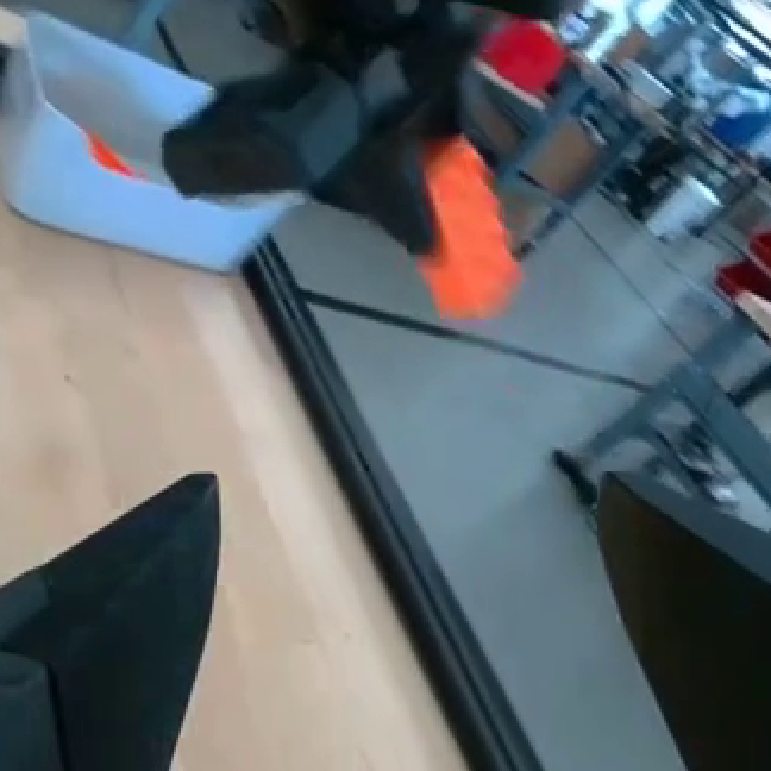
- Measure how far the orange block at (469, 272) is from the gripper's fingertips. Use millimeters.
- 223 millimeters
